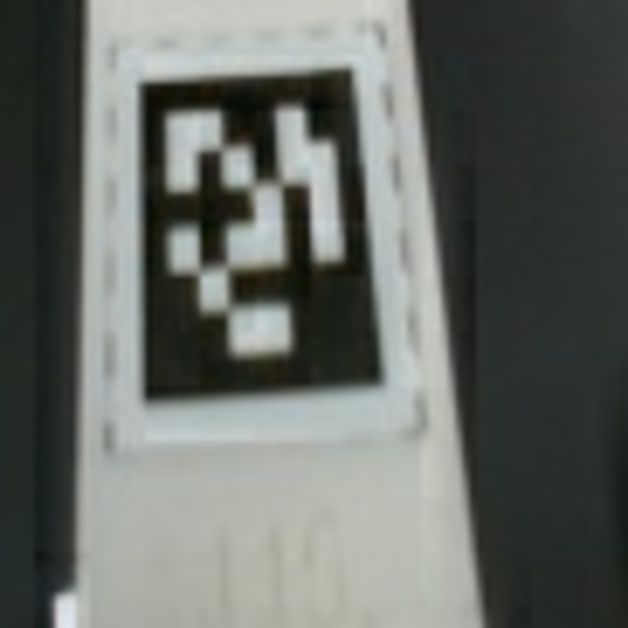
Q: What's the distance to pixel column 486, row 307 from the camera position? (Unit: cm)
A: Roughly 24.5 centimetres.
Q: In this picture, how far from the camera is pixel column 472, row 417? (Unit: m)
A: Around 0.244 metres.
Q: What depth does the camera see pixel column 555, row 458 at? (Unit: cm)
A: Approximately 24.5 centimetres.
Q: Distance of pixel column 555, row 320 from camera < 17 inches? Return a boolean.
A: True
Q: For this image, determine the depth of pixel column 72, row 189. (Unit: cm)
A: 23.7 centimetres.
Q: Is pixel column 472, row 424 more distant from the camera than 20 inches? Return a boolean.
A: False
